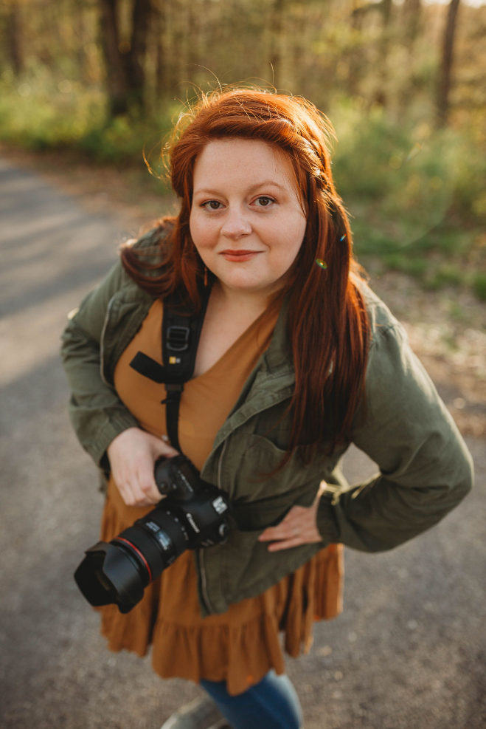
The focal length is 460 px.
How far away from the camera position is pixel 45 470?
2961 mm

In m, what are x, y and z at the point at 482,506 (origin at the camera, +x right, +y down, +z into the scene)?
(1.45, 0.86, 2.80)

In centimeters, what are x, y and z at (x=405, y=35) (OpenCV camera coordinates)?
(464, -934, 1315)

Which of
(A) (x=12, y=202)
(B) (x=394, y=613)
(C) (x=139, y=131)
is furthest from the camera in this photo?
(C) (x=139, y=131)

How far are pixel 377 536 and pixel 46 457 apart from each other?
2381 mm

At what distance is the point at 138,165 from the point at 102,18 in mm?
3469

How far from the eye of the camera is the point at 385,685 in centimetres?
199

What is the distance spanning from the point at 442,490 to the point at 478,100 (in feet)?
42.5

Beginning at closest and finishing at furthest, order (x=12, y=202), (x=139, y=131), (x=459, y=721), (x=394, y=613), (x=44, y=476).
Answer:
(x=459, y=721) → (x=394, y=613) → (x=44, y=476) → (x=12, y=202) → (x=139, y=131)

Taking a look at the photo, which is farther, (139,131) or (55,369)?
(139,131)

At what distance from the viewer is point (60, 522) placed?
263 centimetres

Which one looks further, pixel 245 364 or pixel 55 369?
pixel 55 369

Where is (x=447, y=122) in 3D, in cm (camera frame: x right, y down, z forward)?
(496, -588, 1122)

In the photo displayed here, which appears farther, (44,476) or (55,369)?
(55,369)

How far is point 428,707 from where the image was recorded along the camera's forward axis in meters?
1.91

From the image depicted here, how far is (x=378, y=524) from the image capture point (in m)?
1.37

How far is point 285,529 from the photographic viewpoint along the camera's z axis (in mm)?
1360

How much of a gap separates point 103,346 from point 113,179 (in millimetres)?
9438

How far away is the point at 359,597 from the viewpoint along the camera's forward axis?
2.32m

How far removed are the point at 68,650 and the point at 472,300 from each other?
5214 millimetres

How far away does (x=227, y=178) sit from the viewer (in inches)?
40.8

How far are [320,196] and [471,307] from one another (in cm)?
478

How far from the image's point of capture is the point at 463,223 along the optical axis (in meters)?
7.34
